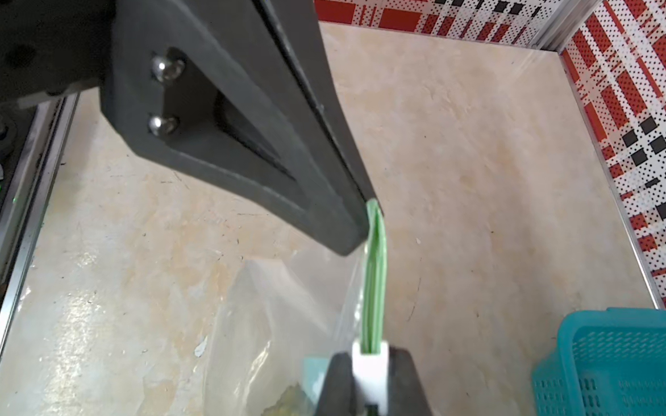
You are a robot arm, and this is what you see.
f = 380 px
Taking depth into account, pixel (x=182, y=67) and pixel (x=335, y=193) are 5 centimetres apart.
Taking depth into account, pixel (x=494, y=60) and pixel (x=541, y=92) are 9 centimetres apart.
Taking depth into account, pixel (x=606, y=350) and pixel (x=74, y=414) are 50 centimetres apart.
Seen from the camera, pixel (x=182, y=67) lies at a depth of 10 centimetres.
